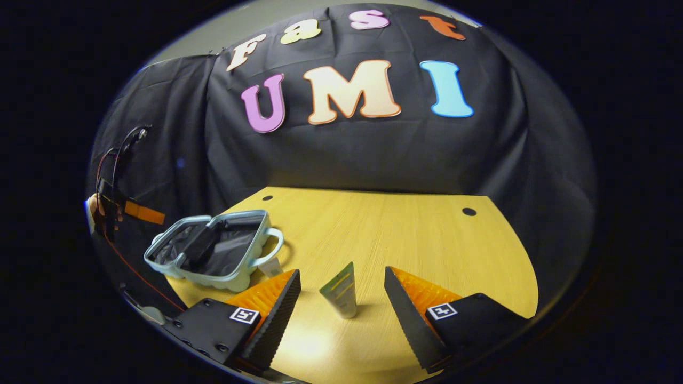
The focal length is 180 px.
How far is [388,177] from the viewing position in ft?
2.216

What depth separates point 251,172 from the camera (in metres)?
0.897

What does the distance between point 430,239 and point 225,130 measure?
4.060 ft

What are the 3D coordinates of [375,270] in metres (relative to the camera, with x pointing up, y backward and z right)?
(-0.179, -0.334, 0.071)

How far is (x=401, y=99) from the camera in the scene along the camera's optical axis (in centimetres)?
52.9

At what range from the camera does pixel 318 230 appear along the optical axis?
0.493 metres

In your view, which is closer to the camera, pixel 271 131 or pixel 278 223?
pixel 278 223

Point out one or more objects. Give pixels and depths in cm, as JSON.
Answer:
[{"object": "shared suitcase", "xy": [213, 249], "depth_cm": 40.8}, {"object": "upright tube", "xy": [341, 292], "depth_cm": 18.3}, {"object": "yellow counter", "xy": [405, 234], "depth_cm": 43.1}]

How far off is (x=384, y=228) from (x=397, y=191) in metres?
0.270

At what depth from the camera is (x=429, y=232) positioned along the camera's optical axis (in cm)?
42.1

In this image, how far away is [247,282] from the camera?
0.293 metres

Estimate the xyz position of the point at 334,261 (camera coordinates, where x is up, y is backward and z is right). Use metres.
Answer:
(-0.171, -0.376, -0.019)

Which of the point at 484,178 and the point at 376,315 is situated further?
the point at 484,178

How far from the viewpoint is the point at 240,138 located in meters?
0.822

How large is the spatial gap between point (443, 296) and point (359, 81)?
764 millimetres

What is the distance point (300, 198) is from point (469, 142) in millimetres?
754

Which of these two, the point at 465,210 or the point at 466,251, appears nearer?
the point at 466,251

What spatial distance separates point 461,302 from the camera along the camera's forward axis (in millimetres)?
61
